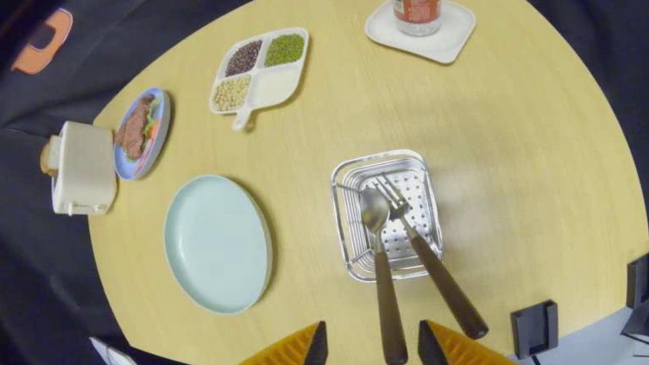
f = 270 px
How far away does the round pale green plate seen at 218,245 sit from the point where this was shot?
It's roughly 35.5 centimetres from the lens.
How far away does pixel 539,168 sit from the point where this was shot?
It's roughly 22.9 centimetres from the lens.
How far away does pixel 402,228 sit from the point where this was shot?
It's roughly 27.1 centimetres from the lens.
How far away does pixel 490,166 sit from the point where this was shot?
It's roughly 25.2 centimetres from the lens.
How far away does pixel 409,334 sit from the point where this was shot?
It's roughly 25.0 centimetres from the lens.
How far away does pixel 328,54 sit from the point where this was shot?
It's roughly 35.3 centimetres from the lens.
